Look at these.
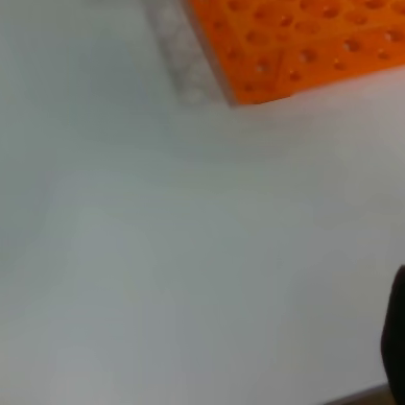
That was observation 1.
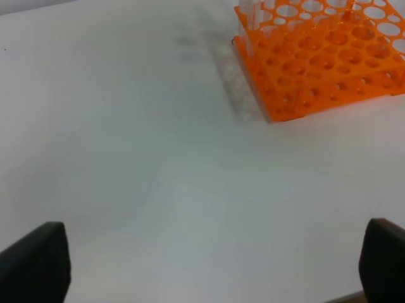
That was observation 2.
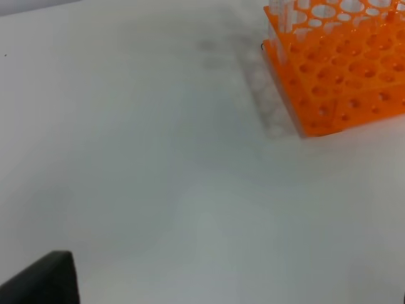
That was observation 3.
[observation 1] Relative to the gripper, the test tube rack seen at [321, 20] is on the right.
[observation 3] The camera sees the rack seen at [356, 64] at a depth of 424 millimeters.
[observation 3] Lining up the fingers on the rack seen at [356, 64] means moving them 119 millimeters right and 8 millimeters up.
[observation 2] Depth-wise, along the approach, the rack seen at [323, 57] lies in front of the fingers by 329 millimeters.
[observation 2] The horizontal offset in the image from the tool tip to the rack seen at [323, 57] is 126 millimeters right.
